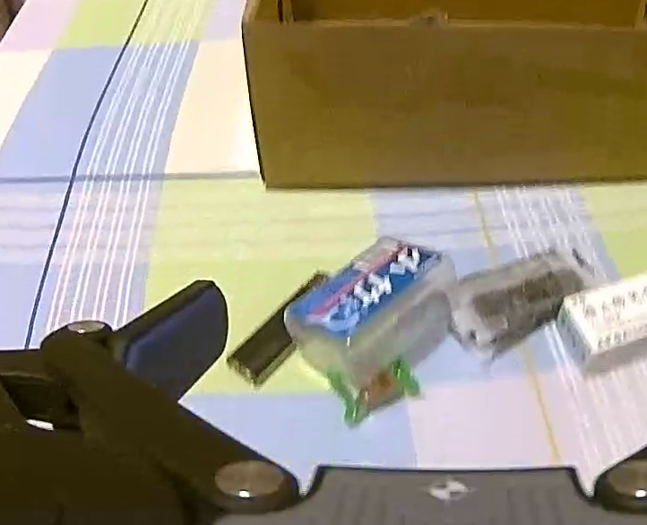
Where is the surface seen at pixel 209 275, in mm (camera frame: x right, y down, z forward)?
(-69, 9, 404)

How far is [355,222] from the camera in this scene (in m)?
0.428

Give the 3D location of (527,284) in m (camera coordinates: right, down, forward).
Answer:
(0.111, 0.014, 0.357)

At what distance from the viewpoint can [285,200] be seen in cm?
44.3

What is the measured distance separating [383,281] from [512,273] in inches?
2.99

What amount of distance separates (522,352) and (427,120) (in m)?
0.150

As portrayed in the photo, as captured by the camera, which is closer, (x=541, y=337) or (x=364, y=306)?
(x=364, y=306)

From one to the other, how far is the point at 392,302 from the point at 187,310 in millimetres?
212

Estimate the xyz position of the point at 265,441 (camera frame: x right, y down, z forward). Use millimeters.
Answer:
(-31, 91, 333)

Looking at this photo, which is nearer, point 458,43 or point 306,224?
point 458,43

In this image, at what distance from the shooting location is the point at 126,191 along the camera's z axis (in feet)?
1.479

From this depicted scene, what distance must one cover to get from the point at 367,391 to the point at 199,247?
0.149 meters

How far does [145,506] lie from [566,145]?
0.400 metres

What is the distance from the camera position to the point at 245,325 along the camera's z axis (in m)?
0.381

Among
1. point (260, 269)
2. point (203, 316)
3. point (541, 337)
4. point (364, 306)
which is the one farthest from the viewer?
point (260, 269)

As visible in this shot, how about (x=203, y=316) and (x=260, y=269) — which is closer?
(x=203, y=316)

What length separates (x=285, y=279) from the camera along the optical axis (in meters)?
0.401

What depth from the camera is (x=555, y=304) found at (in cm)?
35.4

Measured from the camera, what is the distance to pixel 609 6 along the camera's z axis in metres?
0.536

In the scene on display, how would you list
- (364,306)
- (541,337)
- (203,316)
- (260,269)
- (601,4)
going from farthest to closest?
(601,4), (260,269), (541,337), (364,306), (203,316)

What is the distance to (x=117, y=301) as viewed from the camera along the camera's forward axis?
0.392 meters

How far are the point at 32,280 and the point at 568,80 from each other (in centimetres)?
35.5

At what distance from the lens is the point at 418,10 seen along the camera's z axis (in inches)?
21.85
